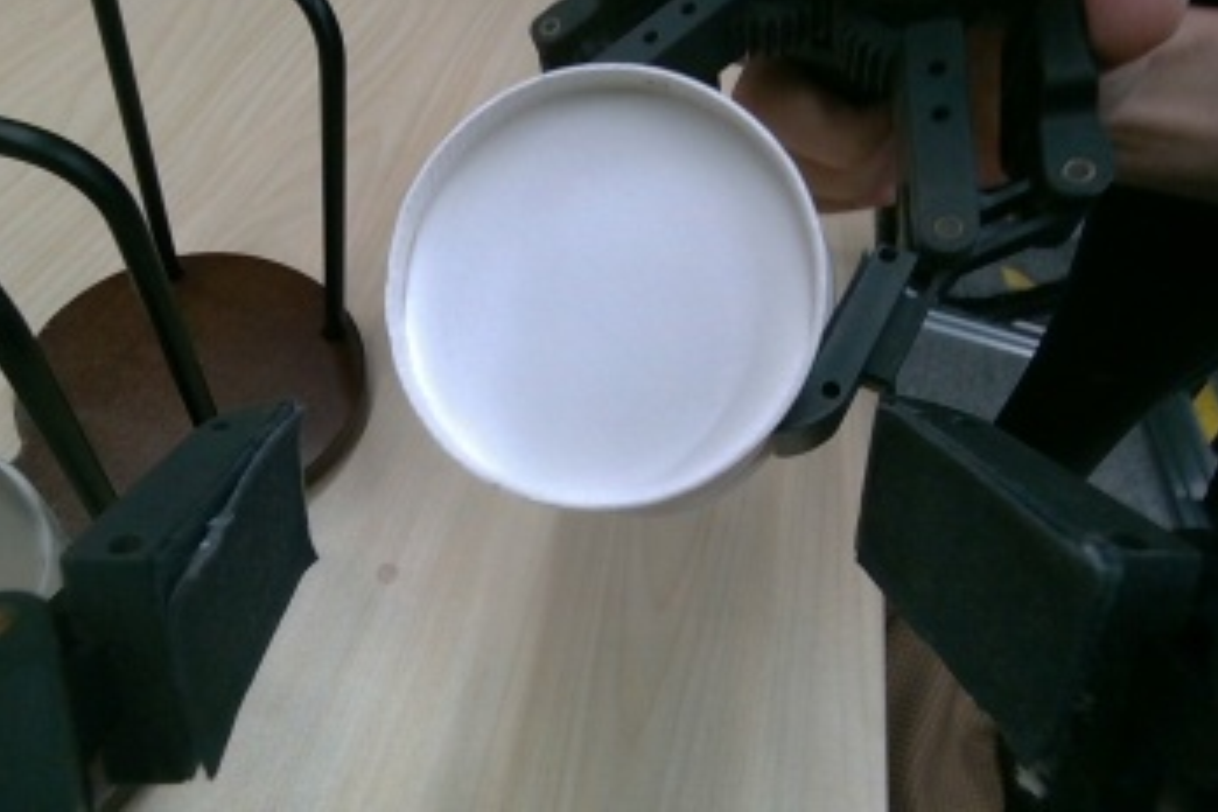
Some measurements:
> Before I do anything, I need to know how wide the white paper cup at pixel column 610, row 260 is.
8.6cm.
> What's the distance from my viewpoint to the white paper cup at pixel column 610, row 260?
14.9cm.
